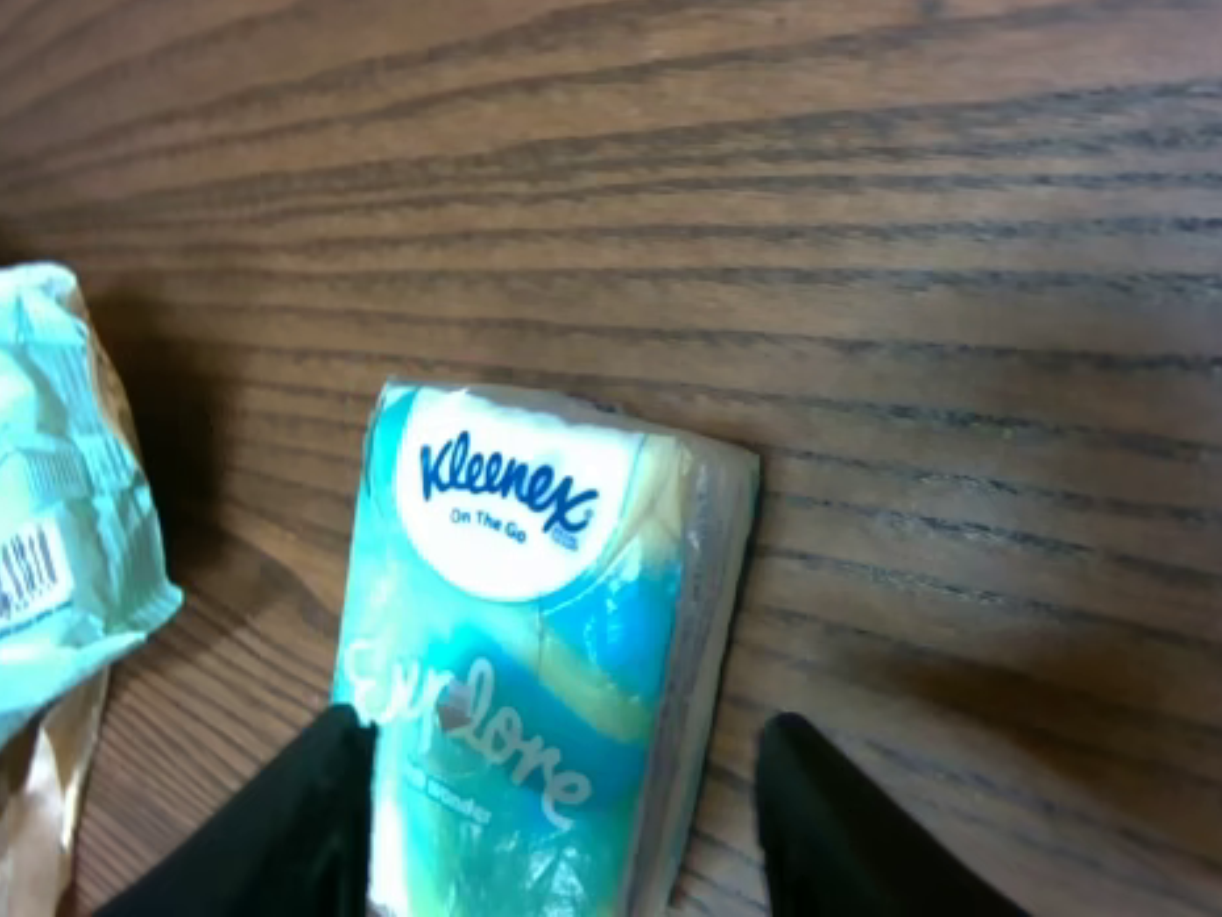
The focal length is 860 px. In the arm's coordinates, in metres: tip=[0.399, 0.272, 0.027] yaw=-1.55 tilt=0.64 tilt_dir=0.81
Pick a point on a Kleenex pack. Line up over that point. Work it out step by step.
Kleenex pack: pixel (553, 513)
Spot straight below the gripper: (623, 728)
Gap right in the picture ≈ -0.008 m
Gap up in the picture ≈ 0.025 m
Picture right, in the arm's axes = (cos(yaw), sin(yaw)) = (cos(-1.55), sin(-1.55)) = (0.021, -1.000)
Picture up, in the arm's axes = (-sin(yaw), cos(yaw)) = (1.000, 0.021)
Move = gap right × picture right + gap up × picture up = -0.008 × (0.021, -1.000) + 0.025 × (1.000, 0.021) = (0.025, 0.009) m
New position = tip + move = (0.399, 0.272) + (0.025, 0.009) = (0.424, 0.281) m
Distance to move = √(0.025² + 0.009²) = 0.027 m
Lined up before the move (within 0.02 m)? 0.027 ≥ 0.02, so no
